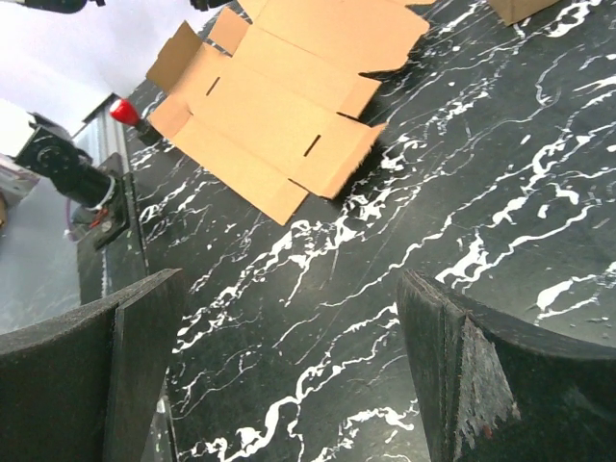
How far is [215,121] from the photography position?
0.504 meters

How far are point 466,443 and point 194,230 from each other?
427mm

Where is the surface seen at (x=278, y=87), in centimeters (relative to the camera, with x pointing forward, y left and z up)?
(46.4, 3.7, 18.1)

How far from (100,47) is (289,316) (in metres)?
0.699

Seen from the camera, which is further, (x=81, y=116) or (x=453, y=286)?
(x=81, y=116)

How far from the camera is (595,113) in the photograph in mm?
293

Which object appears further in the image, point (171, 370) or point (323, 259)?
point (171, 370)

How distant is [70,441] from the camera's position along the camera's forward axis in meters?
0.078

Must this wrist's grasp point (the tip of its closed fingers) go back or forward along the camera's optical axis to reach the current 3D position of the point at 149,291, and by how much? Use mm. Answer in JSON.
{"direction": "back", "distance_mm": 32}

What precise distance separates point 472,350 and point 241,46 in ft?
1.697

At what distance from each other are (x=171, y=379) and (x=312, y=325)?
16.8 cm

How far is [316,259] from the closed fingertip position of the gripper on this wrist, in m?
0.215

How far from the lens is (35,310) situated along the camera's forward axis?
0.588 m

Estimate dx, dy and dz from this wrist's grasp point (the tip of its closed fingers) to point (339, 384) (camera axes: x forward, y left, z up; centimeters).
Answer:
(15.1, -3.2, -10.3)

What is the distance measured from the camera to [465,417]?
0.092m

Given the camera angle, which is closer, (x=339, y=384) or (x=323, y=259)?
(x=339, y=384)

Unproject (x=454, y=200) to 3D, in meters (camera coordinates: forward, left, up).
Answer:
(0.320, -0.124, 0.029)

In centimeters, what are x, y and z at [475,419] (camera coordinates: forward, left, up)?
(8.6, -3.8, -4.2)

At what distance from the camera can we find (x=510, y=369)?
0.071 m

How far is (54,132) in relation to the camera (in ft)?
1.689

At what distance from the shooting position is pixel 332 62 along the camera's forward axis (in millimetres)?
440

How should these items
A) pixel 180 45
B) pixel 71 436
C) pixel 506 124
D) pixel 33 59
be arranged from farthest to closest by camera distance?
pixel 33 59 > pixel 180 45 > pixel 506 124 > pixel 71 436

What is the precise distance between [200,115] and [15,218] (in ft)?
1.837

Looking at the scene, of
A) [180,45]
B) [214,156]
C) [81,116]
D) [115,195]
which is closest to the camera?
[214,156]

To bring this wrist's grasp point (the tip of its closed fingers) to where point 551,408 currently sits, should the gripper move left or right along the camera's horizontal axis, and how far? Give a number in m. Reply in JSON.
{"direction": "right", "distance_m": 0.048}

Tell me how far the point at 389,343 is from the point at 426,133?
0.202m

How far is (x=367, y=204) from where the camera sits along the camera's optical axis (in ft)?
1.187
